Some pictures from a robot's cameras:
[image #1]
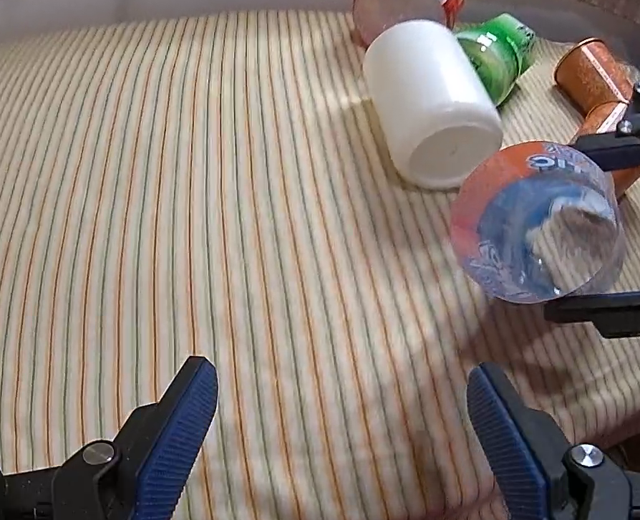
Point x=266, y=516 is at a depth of 16cm.
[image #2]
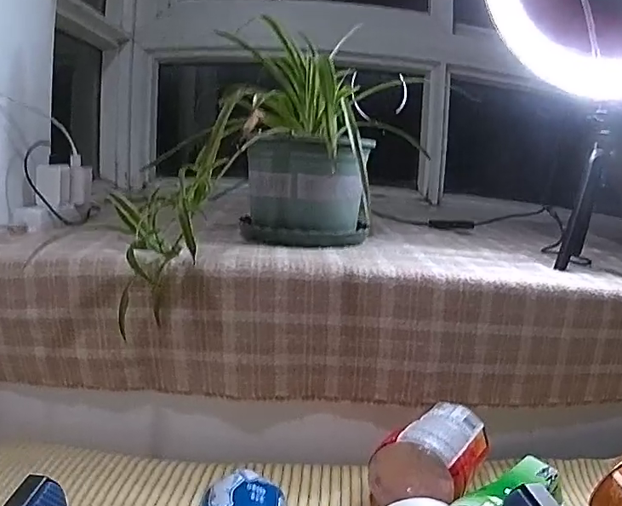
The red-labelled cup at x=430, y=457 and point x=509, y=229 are 54cm apart.
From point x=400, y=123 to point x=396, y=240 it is 68cm.
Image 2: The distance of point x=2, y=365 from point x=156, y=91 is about 84cm.
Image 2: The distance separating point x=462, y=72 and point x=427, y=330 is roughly 91cm.
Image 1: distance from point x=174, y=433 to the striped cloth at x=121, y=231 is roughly 16cm
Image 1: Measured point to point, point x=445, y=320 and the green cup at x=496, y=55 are 20cm apart.
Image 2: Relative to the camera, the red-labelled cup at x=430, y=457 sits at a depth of 38cm.
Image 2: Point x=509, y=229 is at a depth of 83cm.
